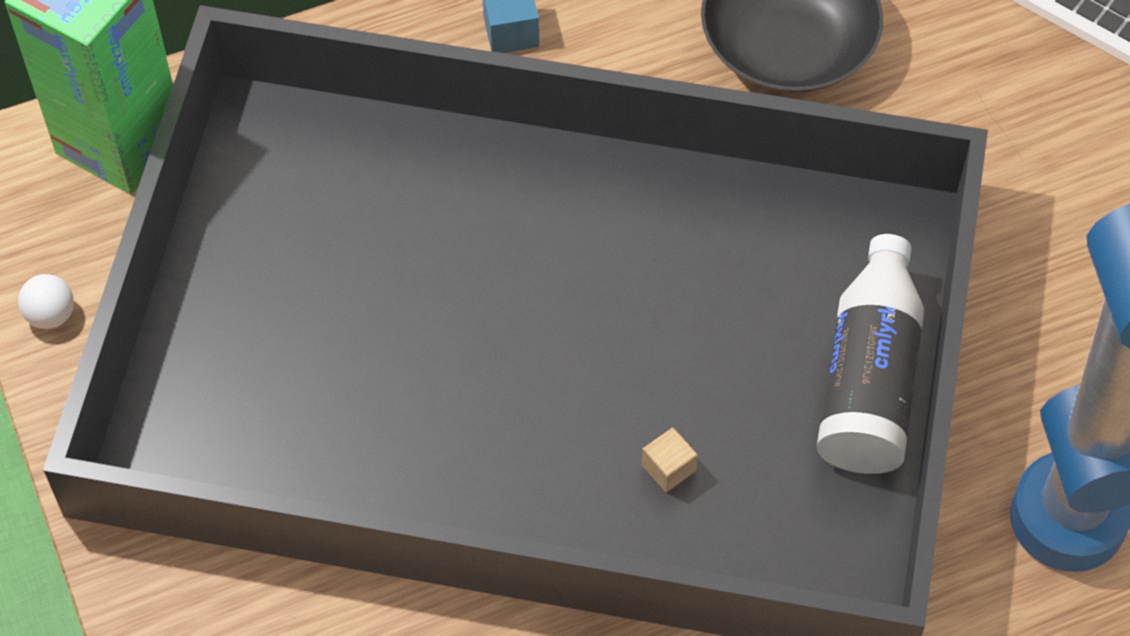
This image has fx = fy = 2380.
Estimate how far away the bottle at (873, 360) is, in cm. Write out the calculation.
True size ≈ 18.0 cm
Edge pixels: (857, 472), (892, 235)
Size in the image = √((892 - 857)² + (472 - 235)²) = 240 px
Depth = focal length · true size / size in the image = 2380 · 18.0 / 240 = 178.5 cm
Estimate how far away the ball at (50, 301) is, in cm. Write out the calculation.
True size ≈ 3.9 cm
Edge pixels: (18, 301), (73, 301)
Size in the image = 73 - 18 = 55 px
Depth = focal length · true size / size in the image = 2380 · 3.9 / 55 = 168.8 cm
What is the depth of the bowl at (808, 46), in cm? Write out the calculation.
True size ≈ 12.9 cm
Edge pixels: (711, 46), (877, 46)
Size in the image = 877 - 711 = 166 px
Depth = focal length · true size / size in the image = 2380 · 12.9 / 166 = 185.0 cm
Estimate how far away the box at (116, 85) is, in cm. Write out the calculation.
True size ≈ 10.0 cm
Edge pixels: (39, 104), (170, 72)
Size in the image = √((170 - 39)² + (104 - 72)²) = 135 px
Depth = focal length · true size / size in the image = 2380 · 10.0 / 135 = 176.3 cm
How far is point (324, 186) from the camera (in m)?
1.81
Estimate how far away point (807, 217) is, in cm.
179.7
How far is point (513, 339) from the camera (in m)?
1.75
